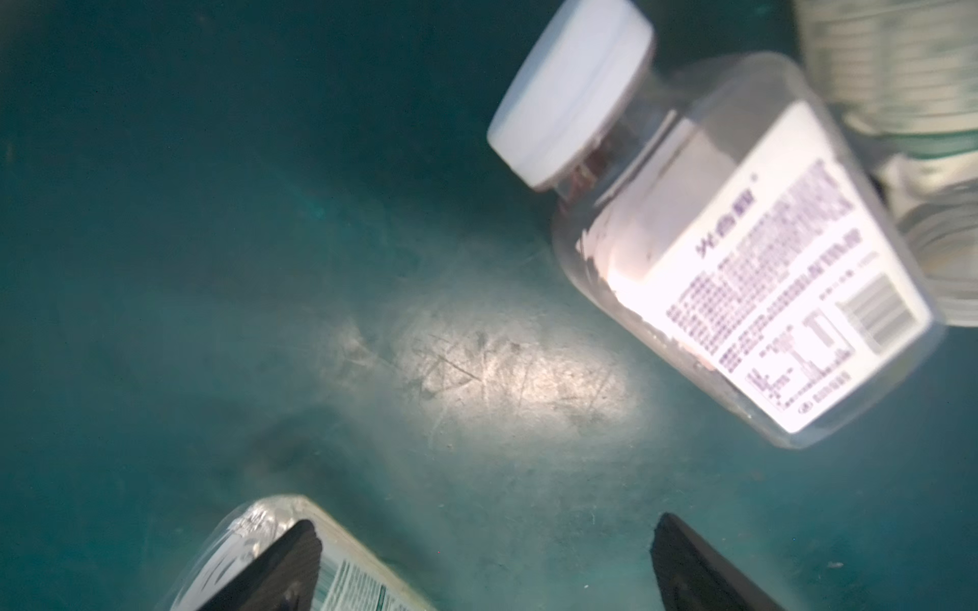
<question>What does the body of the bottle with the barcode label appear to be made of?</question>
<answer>Clear plastic</answer>
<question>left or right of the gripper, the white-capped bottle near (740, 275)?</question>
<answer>Right</answer>
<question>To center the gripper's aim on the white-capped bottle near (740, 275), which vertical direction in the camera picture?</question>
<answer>Up</answer>
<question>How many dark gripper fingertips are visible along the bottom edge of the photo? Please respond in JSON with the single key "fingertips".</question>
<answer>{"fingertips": 2}</answer>
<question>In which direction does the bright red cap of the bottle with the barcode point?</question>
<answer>The cap of that bottle is white rather than red, and it points towards the upper left.</answer>
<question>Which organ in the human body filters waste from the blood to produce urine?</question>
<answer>The kidney</answer>
